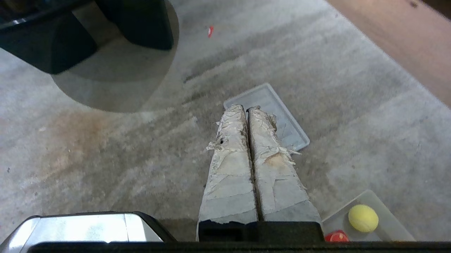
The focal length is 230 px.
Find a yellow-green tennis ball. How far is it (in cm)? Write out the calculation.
Position in the image: (362, 215)
Edge pixels: (357, 230), (369, 206)
Size in pixels = sqrt((369 - 357)**2 + (230 - 206)**2) = 27 px
Actual size ~ 6.6 cm
Distance from the camera = focal length * actual size / size in pixels = 230 * 6.6 / 27 = 56.2 cm
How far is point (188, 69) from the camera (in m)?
0.918
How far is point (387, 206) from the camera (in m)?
0.612
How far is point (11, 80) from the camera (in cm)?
102.0
